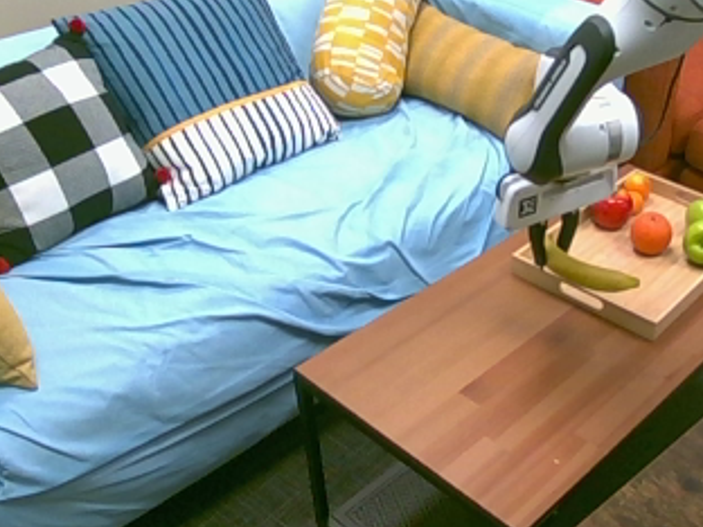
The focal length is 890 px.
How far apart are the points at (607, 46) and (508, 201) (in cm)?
33.4
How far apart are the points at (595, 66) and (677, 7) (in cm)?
10.8
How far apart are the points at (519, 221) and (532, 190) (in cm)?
5.1
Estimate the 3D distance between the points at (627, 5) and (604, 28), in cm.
3.3
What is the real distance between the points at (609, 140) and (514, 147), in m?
0.119
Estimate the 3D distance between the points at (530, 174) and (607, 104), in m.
0.135
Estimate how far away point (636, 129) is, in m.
1.137
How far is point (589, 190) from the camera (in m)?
1.321
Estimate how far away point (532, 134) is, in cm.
108.7
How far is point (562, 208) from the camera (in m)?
1.311
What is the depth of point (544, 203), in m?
1.286
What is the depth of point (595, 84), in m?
0.993
